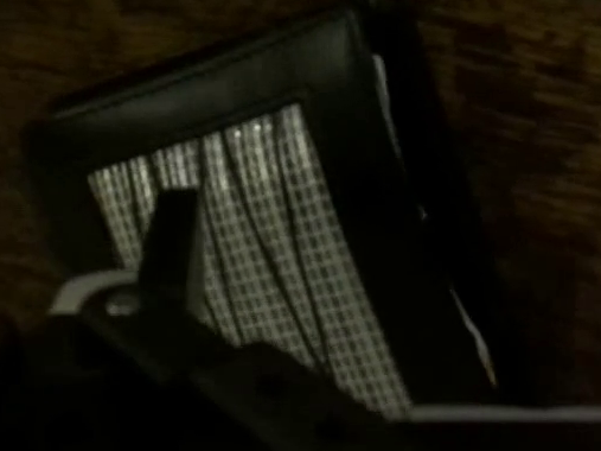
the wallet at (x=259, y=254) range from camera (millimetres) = 193
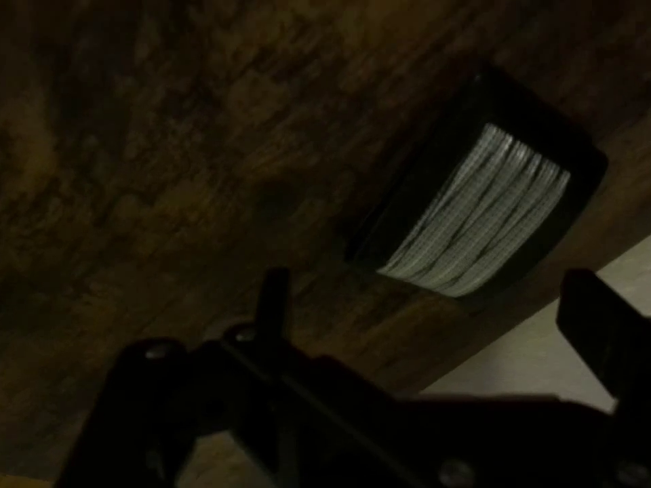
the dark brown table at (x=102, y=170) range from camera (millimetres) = 213
